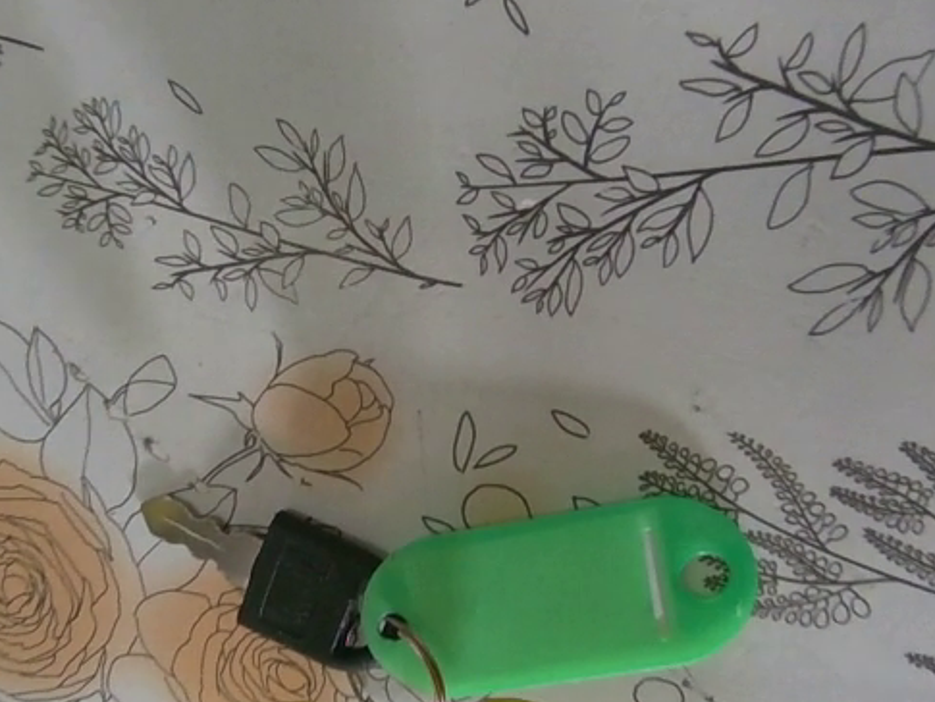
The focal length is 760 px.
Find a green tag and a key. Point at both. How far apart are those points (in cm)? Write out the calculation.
Green tag: pixel (573, 596), depth ≈ 9.2 cm
Key: pixel (303, 577), depth ≈ 10.1 cm
Difference across the image ≈ 3.4 cm
Depth difference = 10.1 − 9.2 = 0.9 cm
Straight-line distance = √(difference across the image² + depth difference²) = √(3.4² + 0.9²) = 3.5 cm
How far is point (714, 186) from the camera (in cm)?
8.5
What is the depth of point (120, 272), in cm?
10.1
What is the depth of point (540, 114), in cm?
8.7
